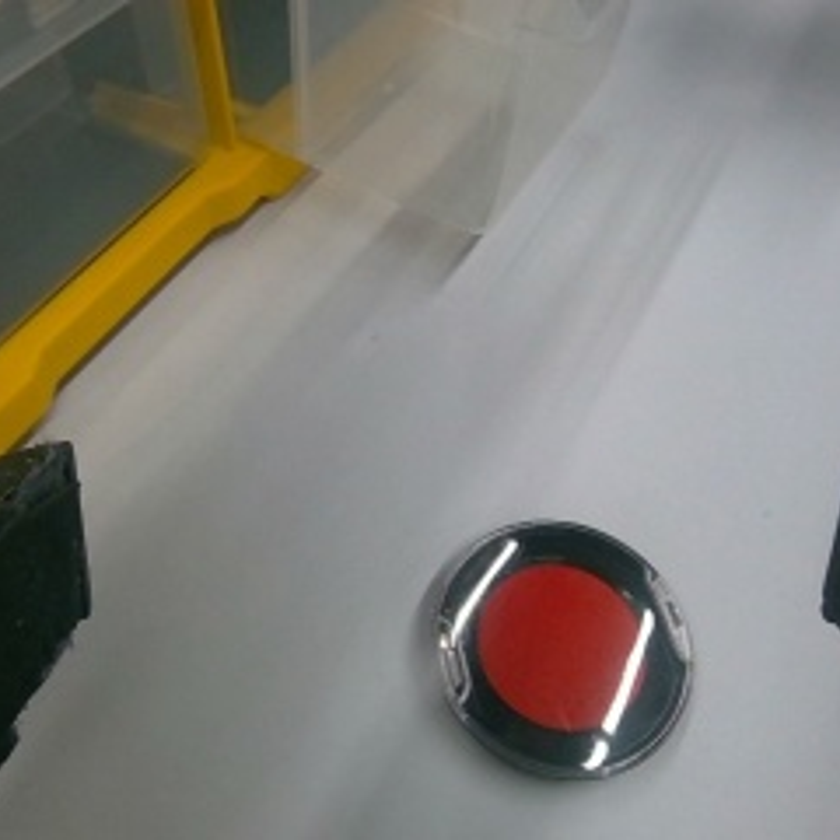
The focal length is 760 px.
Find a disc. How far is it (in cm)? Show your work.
Position in the image: (558, 645)
Edges: (563, 523), (563, 775)
Apparent span = 775 - 523 = 252 px
Physical span ≈ 6.2 cm
Distance from the camera = focal length × physical span / apparent span = 760 × 6.2 / 252 = 18.7 cm
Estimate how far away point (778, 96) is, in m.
0.336
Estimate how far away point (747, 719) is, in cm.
18.2
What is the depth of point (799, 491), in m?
0.219
